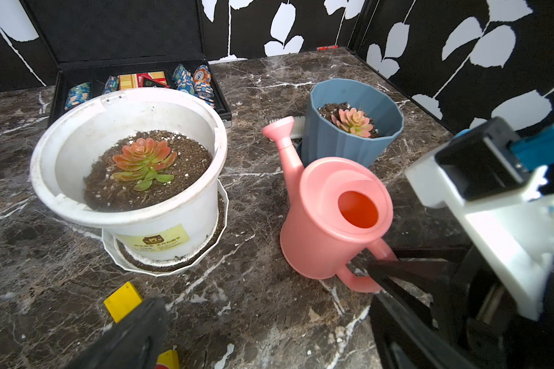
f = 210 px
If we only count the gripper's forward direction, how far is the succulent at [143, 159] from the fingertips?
0.153 meters.
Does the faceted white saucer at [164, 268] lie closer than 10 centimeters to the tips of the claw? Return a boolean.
False
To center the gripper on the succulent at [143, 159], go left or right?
Left.
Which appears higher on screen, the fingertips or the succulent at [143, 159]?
The succulent at [143, 159].
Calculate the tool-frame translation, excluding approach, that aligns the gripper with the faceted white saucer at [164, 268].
Left: 0.129 meters; down: 0.124 meters.
